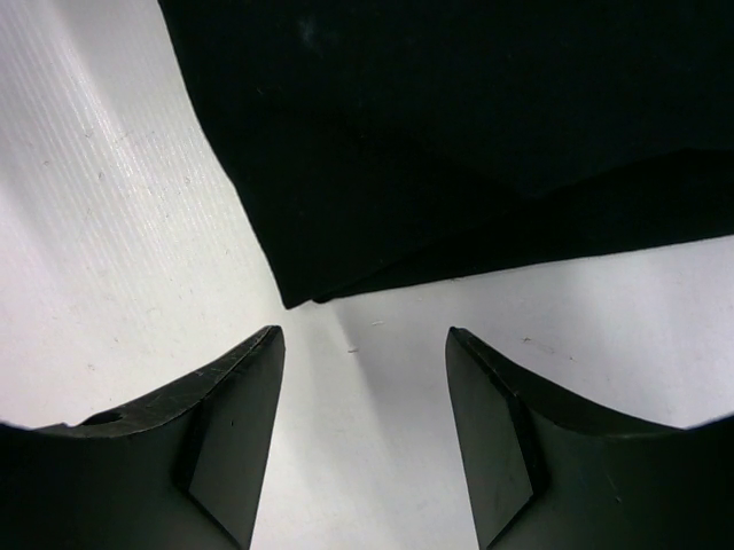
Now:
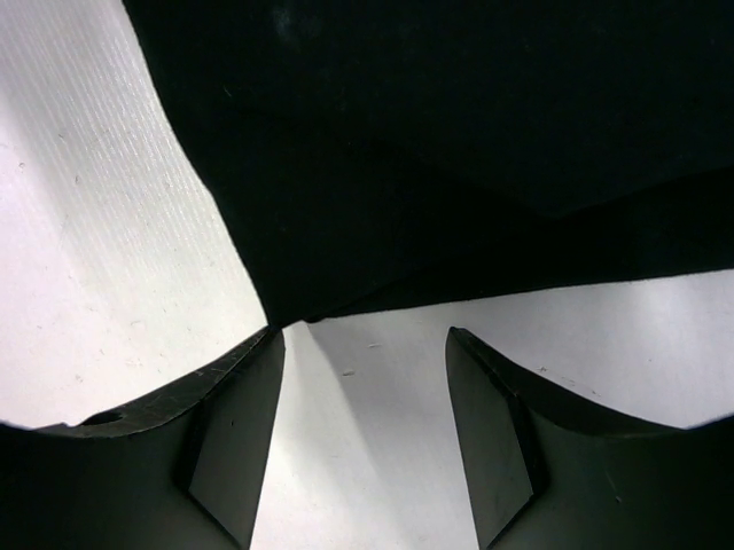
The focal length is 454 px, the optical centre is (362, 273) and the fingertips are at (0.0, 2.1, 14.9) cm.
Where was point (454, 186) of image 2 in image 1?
[448, 175]
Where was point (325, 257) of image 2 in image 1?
[333, 241]
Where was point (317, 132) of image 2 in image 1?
[327, 129]
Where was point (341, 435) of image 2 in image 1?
[345, 410]
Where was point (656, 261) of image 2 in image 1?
[619, 238]
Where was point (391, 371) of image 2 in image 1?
[393, 347]
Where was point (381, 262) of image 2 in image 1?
[384, 245]
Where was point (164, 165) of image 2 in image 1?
[185, 162]
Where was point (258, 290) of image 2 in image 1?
[274, 271]
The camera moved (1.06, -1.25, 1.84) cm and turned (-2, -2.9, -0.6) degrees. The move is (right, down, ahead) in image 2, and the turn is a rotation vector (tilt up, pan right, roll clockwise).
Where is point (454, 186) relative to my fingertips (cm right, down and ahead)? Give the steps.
Match in image 1: (448, 175)
Lens distortion: small
Corrected for the turn = (448, 175) rotated by (2, 2.9, 0.6) degrees = (474, 158)
Disparity in y = 158 - 186 = -28 px
Pixels from centre = 158 - 273 = -115 px
Depth = (focal length * move down - pixels from centre * move ahead) / disparity = (454 * (-1.25) - (-115) * 1.84) / (-28) = (-567.5 - (-211.6)) / (-28) = -355.9 / (-28) = 12.7 cm
Right of the camera = (x - centre x) * depth / focal length = (454 - 362) * 12.7 / 454 = 2.6 cm
Down from the camera = (y - centre y) * depth / focal length = (186 - 273) * 12.7 / 454 = -2.4 cm
From the fingertips = (right, down, depth) - fingertips = (2.6, -2.4, 12.7) - (0.0, 2.1, 14.9) = (2.6, -4.5, -2.2) cm
Between the fingers? no
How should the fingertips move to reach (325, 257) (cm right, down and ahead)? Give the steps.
Match in image 1: (333, 241)
Lens distortion: small
Corrected for the turn = (333, 241) rotated by (2, 2.9, 0.6) degrees = (356, 225)
Disparity in y = 225 - 257 = -32 px
Pixels from centre = 225 - 273 = -48 px
Depth = (focal length * move down - pixels from centre * move ahead) / disparity = (454 * (-1.25) - (-48) * 1.84) / (-32) = (-567.5 - (-88.32)) / (-32) = -479.18 / (-32) = 15.0 cm
Right of the camera = (x - centre x) * depth / focal length = (325 - 362) * 15.0 / 454 = -1.2 cm
Down from the camera = (y - centre y) * depth / focal length = (257 - 273) * 15.0 / 454 = -0.5 cm
From the fingertips = (right, down, depth) - fingertips = (-1.2, -0.5, 15.0) - (0.0, 2.1, 14.9) = (-1.2, -2.6, 0.1) cm
Between the fingers? no
